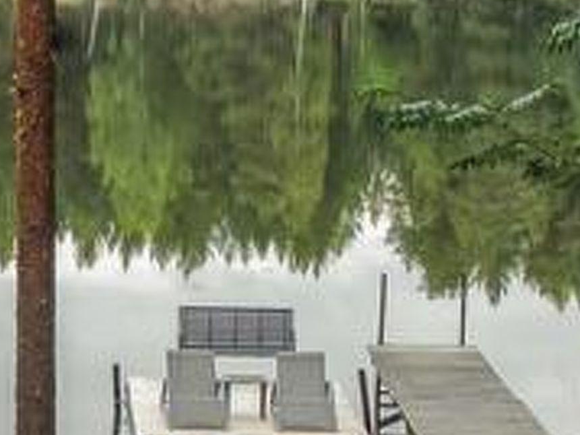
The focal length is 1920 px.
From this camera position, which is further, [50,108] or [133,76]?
[133,76]

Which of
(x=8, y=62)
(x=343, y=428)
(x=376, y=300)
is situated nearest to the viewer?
(x=343, y=428)

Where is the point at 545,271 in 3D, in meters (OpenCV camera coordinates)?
(5.20, 1.10, 39.46)

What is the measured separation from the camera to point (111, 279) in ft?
122

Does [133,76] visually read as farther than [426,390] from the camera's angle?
Yes

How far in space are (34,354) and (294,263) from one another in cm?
2910

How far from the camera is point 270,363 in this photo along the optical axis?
1279 inches

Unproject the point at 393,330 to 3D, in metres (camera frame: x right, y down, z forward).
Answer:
(1.84, 2.01, 34.29)

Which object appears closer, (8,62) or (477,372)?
(477,372)

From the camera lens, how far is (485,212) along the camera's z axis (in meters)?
44.1

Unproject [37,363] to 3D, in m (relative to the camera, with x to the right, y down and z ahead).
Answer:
(-1.41, 0.81, 10.63)

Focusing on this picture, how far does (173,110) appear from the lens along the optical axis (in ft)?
184

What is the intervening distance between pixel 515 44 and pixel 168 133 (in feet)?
80.8

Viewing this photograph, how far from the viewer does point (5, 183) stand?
4406 centimetres

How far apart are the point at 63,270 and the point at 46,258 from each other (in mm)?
27659

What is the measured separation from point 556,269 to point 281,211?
291 inches

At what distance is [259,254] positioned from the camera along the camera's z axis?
40.5m

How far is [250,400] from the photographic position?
2844cm

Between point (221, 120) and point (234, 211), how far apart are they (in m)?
11.4

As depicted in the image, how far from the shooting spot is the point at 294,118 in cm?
5579

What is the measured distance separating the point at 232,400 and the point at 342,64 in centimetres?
3970

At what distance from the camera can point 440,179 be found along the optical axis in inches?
1892

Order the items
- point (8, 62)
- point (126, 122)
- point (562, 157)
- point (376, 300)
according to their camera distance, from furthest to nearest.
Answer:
point (8, 62) → point (126, 122) → point (376, 300) → point (562, 157)
